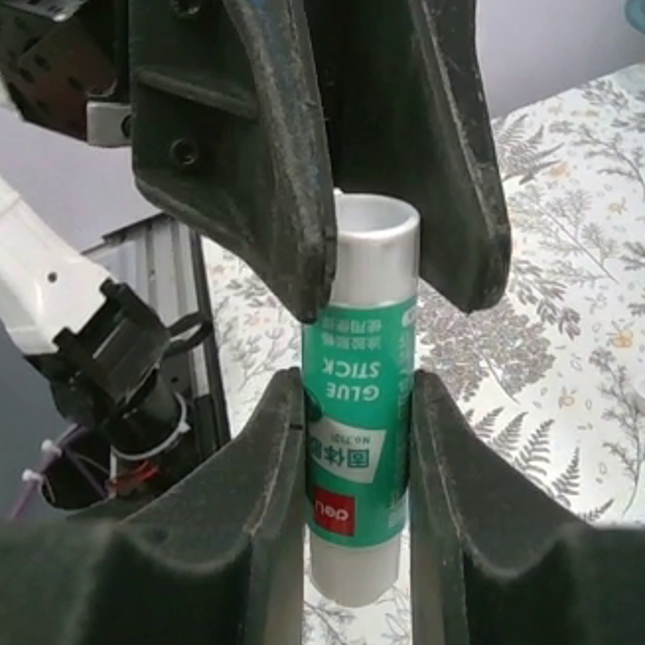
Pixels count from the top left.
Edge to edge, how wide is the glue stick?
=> The real-world width of the glue stick is close to 1.7 centimeters.
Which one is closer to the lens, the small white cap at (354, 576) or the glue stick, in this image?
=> In the comparison between the small white cap at (354, 576) and the glue stick, the closer to the camera is the glue stick.
